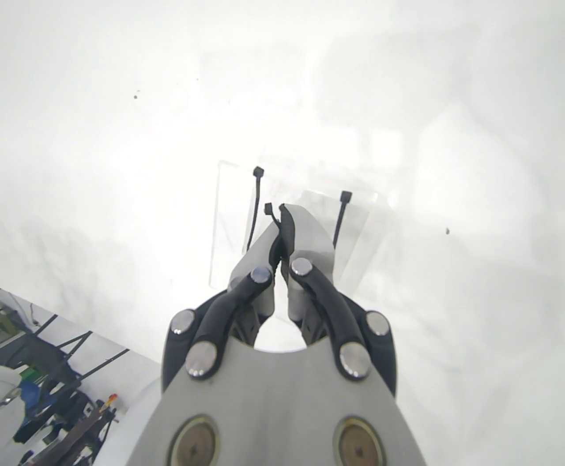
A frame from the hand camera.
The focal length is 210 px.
Prompt: 0.3 m — is point (108, 48) closer than that to the camera? Return a boolean.
Response: true

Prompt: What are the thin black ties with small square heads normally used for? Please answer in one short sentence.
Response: They are normally used for fastening items such as cables together.

Prompt: Can you tell how far the white bench at pixel (89, 132) is from the camera? Reply in plain English.
Response: Seen from the camera, the white bench at pixel (89, 132) lies at a depth of 0.182 m.

Prompt: What's the camera's distance to point (309, 80)? Reply in plain English.
Response: Seen from the camera, point (309, 80) lies at a depth of 0.114 m.

Prompt: Where along the depth axis is point (314, 329), counting from the camera? Reply in plain English.
Response: Along the camera's viewing axis, point (314, 329) is 0.072 m out.

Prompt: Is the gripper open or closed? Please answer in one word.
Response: Closed

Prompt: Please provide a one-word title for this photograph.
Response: Gripper

